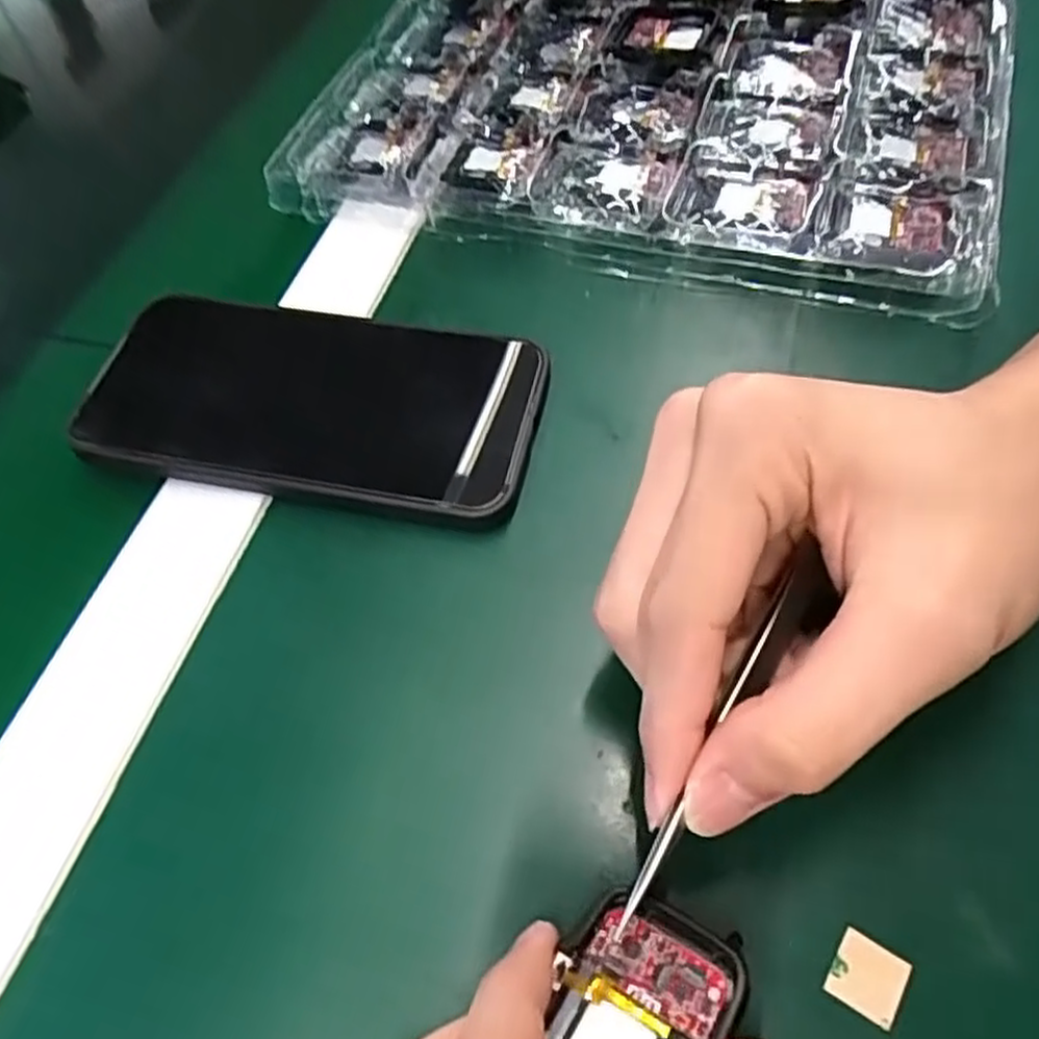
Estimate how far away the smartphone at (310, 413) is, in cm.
27.7
